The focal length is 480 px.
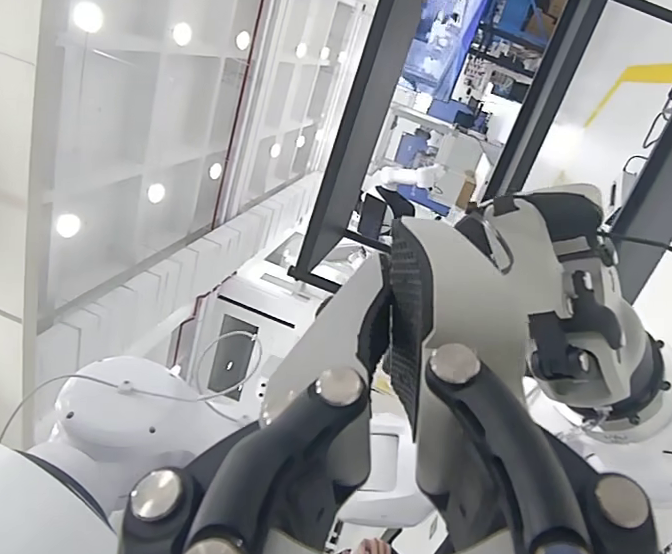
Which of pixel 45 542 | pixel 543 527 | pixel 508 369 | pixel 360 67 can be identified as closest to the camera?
pixel 543 527

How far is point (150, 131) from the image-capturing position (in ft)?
12.814

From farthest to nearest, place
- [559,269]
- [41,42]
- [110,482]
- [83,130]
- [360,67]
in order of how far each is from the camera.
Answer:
[83,130], [41,42], [360,67], [110,482], [559,269]

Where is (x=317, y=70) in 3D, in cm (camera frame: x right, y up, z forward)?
(-21.4, 209.6, 484.5)

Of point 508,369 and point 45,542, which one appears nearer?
point 508,369

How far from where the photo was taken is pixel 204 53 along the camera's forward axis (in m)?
4.041

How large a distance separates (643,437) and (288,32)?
4852 millimetres

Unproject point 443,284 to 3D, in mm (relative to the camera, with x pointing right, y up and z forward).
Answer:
(22, -2, 98)

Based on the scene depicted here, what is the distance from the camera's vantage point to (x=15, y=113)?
264.6cm

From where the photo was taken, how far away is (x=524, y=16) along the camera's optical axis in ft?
10.773

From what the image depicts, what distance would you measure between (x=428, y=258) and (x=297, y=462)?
47 mm

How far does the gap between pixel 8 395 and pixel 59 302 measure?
2.471 ft

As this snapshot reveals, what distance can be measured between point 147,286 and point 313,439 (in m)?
4.246

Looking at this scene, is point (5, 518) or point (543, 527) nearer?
point (543, 527)

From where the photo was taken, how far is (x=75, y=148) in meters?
3.328

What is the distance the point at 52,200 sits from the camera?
3.335m

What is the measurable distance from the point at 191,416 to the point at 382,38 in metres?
0.621

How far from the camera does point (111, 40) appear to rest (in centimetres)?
319.1

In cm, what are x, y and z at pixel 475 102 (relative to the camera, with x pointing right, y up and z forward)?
(109.2, 136.1, 360.5)

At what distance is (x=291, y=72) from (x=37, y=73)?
2.546m

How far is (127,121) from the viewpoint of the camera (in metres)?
3.650

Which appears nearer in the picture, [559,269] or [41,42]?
[559,269]

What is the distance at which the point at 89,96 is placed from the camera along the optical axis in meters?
3.248
